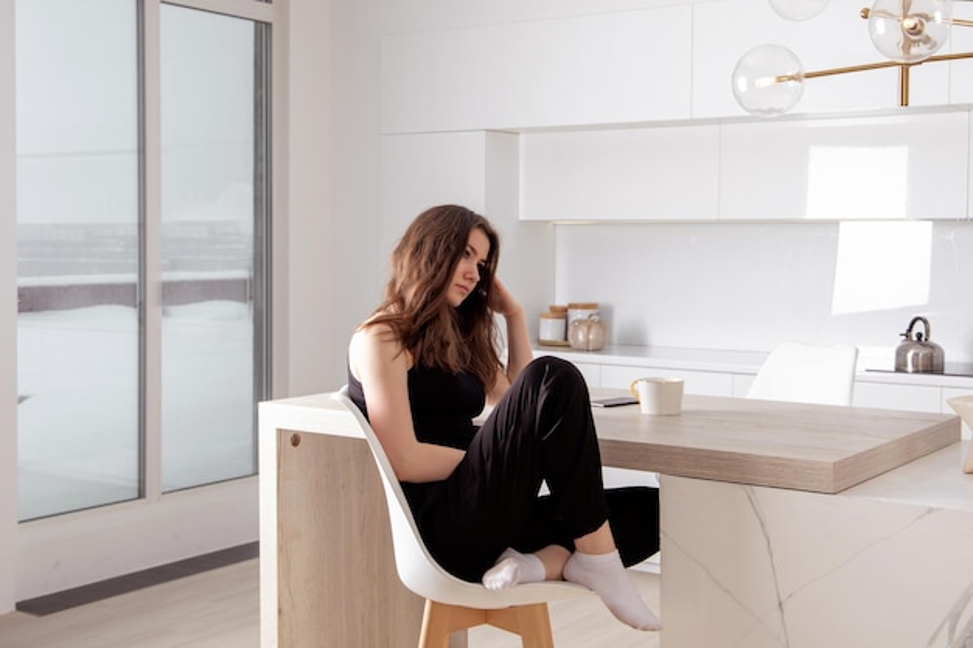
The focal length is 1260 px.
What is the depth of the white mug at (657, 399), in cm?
305.3
